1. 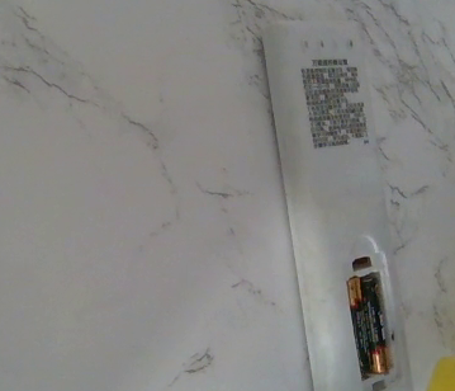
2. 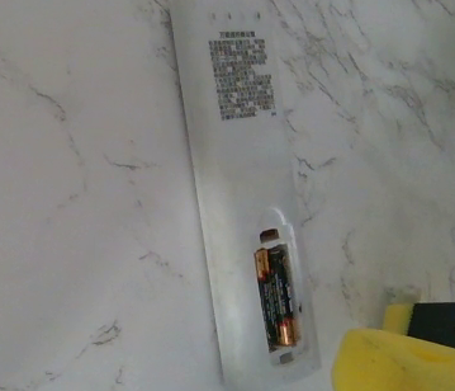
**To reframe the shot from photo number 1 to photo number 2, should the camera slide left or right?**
right

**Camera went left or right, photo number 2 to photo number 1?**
left

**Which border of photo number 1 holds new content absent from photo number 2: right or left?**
left

